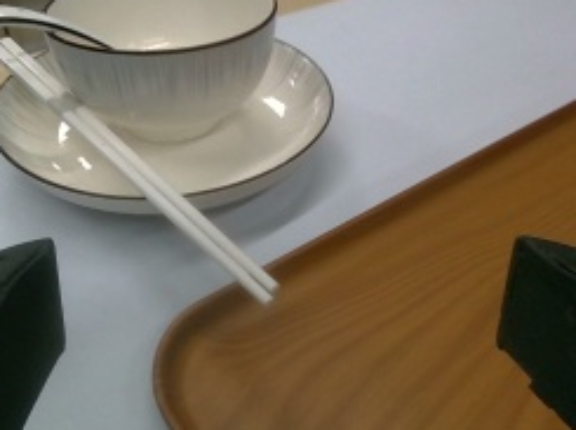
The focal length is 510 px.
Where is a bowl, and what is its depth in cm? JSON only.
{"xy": [184, 22], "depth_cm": 30.1}
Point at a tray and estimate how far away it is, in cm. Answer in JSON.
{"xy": [346, 400], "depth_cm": 17.4}
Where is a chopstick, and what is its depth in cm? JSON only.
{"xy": [8, 52], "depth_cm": 29.4}
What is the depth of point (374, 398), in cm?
17.4
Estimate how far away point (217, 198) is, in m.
0.22
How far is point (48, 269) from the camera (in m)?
0.09
